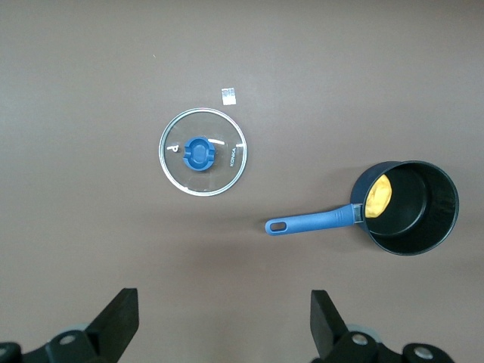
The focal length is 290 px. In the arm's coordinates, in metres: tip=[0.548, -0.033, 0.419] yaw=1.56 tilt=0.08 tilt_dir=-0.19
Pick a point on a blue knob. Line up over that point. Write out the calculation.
Blue knob: at (199, 158)
Spot straight below the gripper: (242, 181)
Gap right in the image ≈ -0.076 m
Gap up in the image ≈ 0.051 m
Image right, in the arm's axes = (cos(yaw), sin(yaw)) = (cos(1.56), sin(1.56)) = (0.011, 1.000)
Image up, in the arm's axes = (-sin(yaw), cos(yaw)) = (-1.000, 0.011)
Move = gap right * image right + gap up * image up = -0.076 * (0.011, 1.000) + 0.051 * (-1.000, 0.011) = (-0.052, -0.075) m
Target = tip + move = (0.548, -0.033) + (-0.052, -0.075) = (0.496, -0.108) m
Length of the move = sqrt((-0.052)^2 + (-0.075)^2) = 0.091 m
Lined up already (within 0.02 m)? 0.091 >= 0.02, so no
